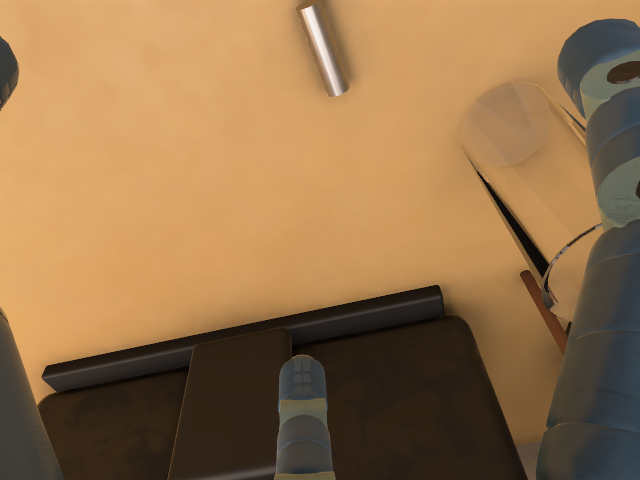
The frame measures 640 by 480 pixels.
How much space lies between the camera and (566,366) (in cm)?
6.1

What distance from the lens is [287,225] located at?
0.388 m

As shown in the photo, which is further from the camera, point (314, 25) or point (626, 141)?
point (314, 25)

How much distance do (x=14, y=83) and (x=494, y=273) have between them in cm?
41.1

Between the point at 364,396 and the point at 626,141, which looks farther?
the point at 364,396

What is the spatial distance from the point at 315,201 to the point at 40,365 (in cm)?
35.6

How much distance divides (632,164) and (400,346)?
0.368 meters

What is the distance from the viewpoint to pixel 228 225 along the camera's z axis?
0.385 meters

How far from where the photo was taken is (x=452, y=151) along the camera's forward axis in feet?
1.150

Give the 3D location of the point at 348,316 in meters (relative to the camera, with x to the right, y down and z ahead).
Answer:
(0.027, 0.073, 0.443)

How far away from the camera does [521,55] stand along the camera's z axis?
0.307 metres

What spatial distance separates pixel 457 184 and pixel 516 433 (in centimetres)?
44.0

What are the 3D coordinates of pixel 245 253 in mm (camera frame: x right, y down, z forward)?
(-65, 12, 406)

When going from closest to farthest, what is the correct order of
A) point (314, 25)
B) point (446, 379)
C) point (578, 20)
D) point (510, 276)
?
point (314, 25), point (578, 20), point (446, 379), point (510, 276)

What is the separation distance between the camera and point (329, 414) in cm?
39.2

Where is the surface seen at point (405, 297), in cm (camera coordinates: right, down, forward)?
(8.1, 5.4, 44.0)

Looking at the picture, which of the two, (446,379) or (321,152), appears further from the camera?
(446,379)

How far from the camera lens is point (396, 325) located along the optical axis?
17.57 inches

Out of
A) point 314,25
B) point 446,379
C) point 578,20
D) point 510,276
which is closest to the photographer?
point 314,25

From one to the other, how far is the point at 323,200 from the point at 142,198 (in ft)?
0.467

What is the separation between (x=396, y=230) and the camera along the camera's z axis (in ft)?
1.303

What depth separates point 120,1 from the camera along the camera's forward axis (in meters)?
0.275

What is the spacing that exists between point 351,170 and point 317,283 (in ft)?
0.407
